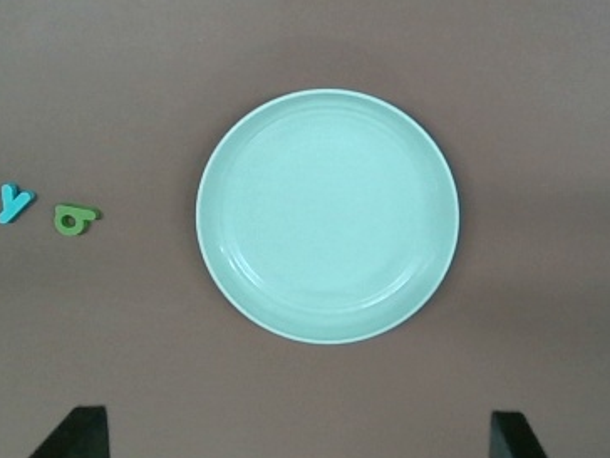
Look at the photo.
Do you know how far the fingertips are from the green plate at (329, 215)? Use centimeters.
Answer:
About 35.1 cm from the green plate at (329, 215).
